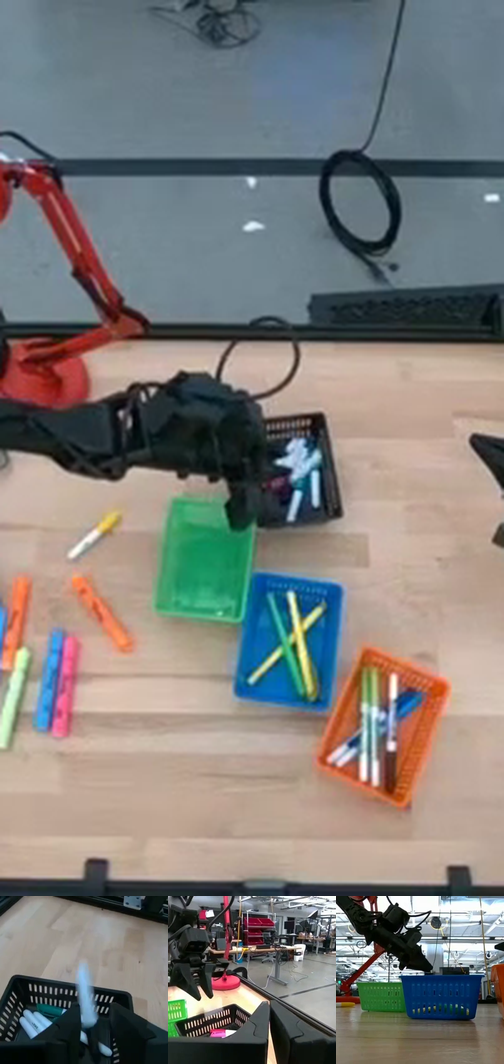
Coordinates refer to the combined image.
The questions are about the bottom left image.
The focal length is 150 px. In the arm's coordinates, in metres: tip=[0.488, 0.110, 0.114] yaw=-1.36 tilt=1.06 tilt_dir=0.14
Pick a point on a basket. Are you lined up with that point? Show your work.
Basket: pixel (18, 1005)
Going straight down, the gripper lands at: (76, 1053)
Offset right in the picture ≈ -0.083 m
Offset up in the picture ≈ 0.052 m
Picture right, in the arm's axes = (cos(yaw), sin(yaw)) = (cos(-1.36), sin(-1.36)) = (0.209, -0.978)
Picture up, in the arm's axes = (-sin(yaw), cos(yaw)) = (0.978, 0.209)
Move = offset right · picture right + offset up · picture up = -0.083 · (0.209, -0.978) + 0.052 · (0.978, 0.209) = (0.034, 0.092) m
New position = tip + move = (0.488, 0.110) + (0.034, 0.092) = (0.522, 0.202) m
Distance to move = √(0.034² + 0.092²) = 0.098 m
Lined up (within 0.02 m)? 0.098 ≥ 0.02, so no
